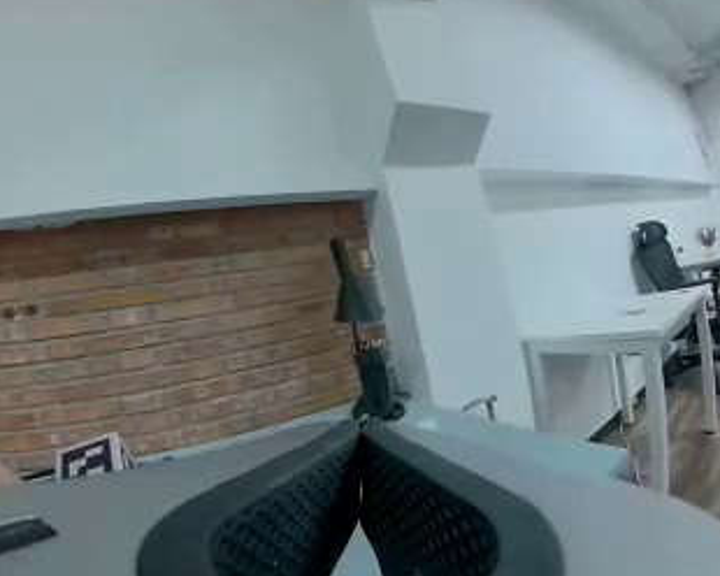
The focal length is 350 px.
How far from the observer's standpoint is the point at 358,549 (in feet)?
1.387

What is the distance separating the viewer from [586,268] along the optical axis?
5.644ft

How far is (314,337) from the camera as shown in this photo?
1078 millimetres

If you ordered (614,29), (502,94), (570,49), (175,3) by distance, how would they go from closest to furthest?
(175,3), (502,94), (570,49), (614,29)

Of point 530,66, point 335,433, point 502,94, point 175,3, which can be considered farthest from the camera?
point 530,66

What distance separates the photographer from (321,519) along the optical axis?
0.309ft

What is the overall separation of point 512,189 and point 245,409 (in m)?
1.443

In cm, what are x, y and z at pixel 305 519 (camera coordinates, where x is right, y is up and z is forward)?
(-1.5, -6.3, 8.8)

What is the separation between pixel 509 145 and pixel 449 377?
3.330 ft

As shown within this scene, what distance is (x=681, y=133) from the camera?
8.622 ft

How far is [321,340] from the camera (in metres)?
1.086

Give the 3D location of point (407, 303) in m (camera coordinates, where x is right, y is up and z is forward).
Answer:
(0.141, -0.046, 1.039)

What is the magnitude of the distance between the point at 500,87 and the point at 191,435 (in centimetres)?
183.1

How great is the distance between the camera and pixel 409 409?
3.029 ft

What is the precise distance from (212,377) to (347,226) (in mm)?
628

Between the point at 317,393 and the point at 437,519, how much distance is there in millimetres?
1030

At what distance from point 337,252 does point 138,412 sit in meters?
0.715

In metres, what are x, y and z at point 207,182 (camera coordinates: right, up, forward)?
(-0.407, 0.274, 0.865)

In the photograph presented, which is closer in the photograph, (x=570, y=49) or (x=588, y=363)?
(x=588, y=363)

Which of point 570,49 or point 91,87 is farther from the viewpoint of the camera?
point 570,49

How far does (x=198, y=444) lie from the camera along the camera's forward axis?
2.979 ft

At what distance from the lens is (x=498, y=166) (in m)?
1.308
